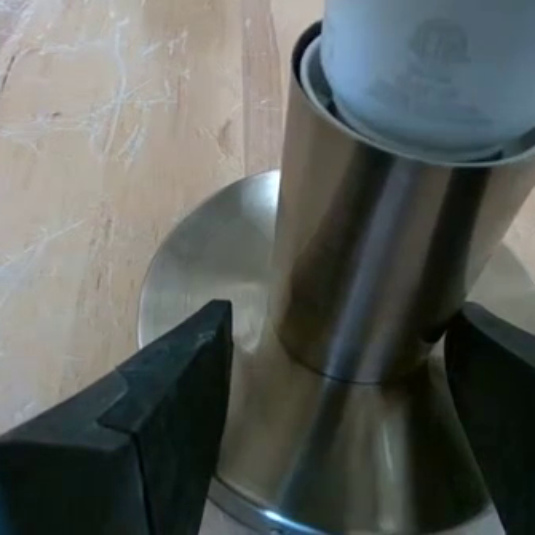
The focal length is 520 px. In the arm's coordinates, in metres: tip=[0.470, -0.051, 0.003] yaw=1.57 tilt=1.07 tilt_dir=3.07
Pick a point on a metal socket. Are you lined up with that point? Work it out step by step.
Metal socket: at (396, 264)
Spot straight below the gripper: (338, 337)
Error right in the image ≈ 0.002 m
Error up in the image ≈ -0.006 m (measured parallel to the ground, though from here the point appears above the landing spot)
Image right, in the arm's axes = (cos(yaw), sin(yaw)) = (cos(1.57), sin(1.57)) = (0.001, 1.000)
Image up, in the arm's axes = (-sin(yaw), cos(yaw)) = (-1.000, 0.001)
Move = error right × image right + error up × image up = 0.002 × (0.001, 1.000) + (-0.006) × (-1.000, 0.001) = (0.006, 0.002) m
New position = tip + move = (0.470, -0.051) + (0.006, 0.002) = (0.476, -0.049) m
Distance to move = √(0.006² + 0.002²) = 0.006 m
Lined up (within 0.02 m)? 0.006 < 0.02, so yes
